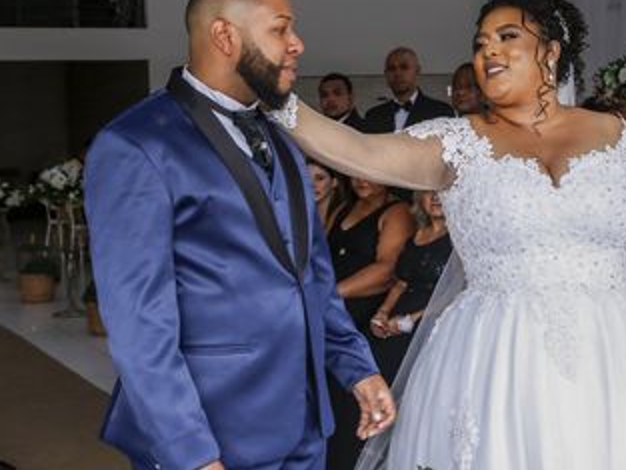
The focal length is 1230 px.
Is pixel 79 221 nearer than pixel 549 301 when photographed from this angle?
No

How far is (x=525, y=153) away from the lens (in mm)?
2795

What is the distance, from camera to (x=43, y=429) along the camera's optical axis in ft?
20.4

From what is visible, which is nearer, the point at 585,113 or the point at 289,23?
the point at 289,23

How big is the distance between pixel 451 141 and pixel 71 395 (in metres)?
4.60

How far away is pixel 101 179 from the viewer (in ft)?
7.37

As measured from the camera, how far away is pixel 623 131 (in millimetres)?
2875

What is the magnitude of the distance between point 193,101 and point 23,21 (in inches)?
547

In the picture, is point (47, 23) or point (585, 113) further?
point (47, 23)

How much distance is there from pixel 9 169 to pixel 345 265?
15408 millimetres

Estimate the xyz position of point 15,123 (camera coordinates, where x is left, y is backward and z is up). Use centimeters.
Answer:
(477, -2008, 181)

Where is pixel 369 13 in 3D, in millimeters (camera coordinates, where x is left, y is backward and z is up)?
(-731, -16013, 2914)

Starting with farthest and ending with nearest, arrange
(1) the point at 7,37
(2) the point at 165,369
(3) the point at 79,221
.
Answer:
(1) the point at 7,37 > (3) the point at 79,221 > (2) the point at 165,369

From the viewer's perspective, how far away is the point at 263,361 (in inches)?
93.0

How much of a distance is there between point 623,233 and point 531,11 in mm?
555

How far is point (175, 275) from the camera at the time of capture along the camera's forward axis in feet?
7.38

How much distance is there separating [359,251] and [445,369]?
2117 mm

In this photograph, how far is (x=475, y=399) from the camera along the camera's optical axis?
2.77m

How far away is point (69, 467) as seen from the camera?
5.52 metres

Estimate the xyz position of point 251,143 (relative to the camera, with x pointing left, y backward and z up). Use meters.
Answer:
(0.12, -2.38, 0.18)

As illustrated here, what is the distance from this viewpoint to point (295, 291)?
239 centimetres

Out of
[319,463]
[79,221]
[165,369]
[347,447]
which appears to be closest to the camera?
[165,369]

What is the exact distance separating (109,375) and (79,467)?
1.91 m
